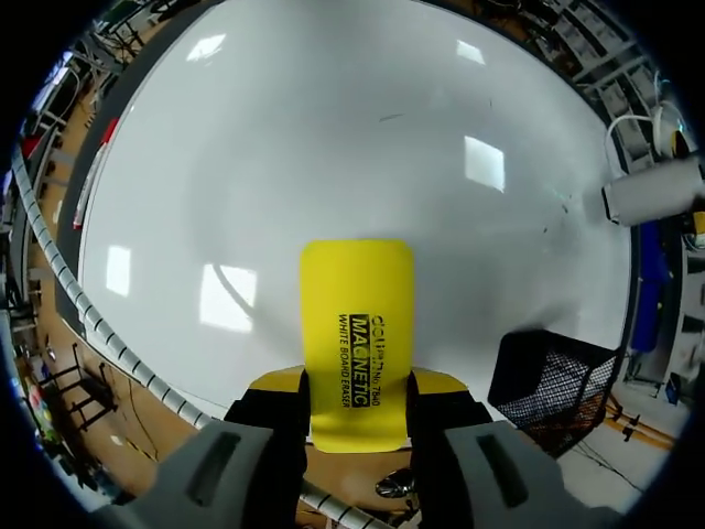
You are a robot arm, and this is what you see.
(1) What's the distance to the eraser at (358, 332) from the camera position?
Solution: 9.0 centimeters
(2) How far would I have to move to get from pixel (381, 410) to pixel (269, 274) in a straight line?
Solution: 11.1 centimeters
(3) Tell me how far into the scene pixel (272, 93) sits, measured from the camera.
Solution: 14.8 centimeters
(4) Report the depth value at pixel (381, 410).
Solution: 8.8 centimeters
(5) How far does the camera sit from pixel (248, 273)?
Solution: 14.9 centimeters
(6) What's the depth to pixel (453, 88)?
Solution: 16.5 centimeters
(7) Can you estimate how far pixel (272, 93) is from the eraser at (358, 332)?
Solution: 20.1 centimeters
